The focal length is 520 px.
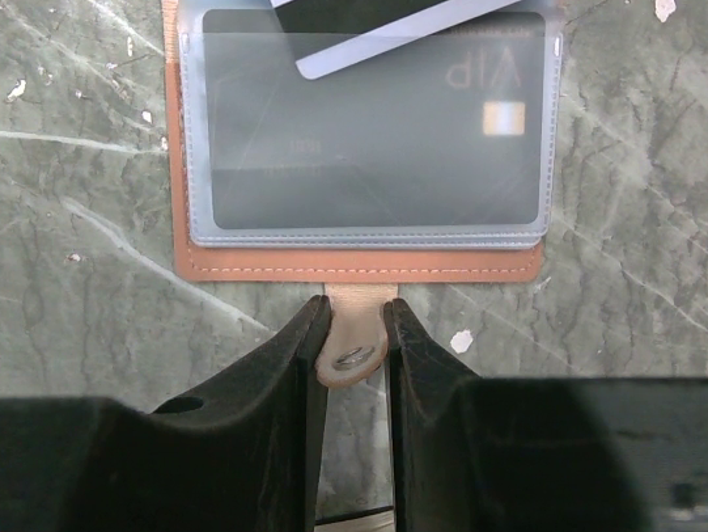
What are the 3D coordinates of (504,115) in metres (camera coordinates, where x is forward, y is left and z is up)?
(0.132, -0.039, 0.039)

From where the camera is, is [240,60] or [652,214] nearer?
[240,60]

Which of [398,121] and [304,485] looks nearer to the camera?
[304,485]

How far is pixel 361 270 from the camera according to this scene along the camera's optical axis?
0.147 m

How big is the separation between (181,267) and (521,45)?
0.111m

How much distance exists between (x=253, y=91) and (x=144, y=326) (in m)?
0.076

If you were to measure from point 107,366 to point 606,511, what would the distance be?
0.155 meters

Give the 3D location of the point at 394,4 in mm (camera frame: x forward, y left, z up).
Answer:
(121, -10, 63)

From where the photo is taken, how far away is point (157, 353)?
0.156m

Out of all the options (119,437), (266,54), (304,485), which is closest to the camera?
(119,437)

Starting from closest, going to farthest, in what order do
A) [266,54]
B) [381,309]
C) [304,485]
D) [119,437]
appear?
[119,437], [304,485], [266,54], [381,309]

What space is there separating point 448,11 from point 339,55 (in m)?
0.029

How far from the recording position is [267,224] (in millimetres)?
135

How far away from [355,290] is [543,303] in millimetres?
59

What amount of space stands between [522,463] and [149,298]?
13.9 cm

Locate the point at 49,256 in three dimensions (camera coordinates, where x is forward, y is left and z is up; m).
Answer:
(0.147, 0.085, 0.003)

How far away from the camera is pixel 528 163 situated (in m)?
0.136

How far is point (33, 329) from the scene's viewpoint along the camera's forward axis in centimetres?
15.2

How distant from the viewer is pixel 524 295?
0.156 meters

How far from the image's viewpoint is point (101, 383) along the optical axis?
0.158 metres

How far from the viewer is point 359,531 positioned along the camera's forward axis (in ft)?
0.550

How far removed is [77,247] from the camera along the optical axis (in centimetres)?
14.7
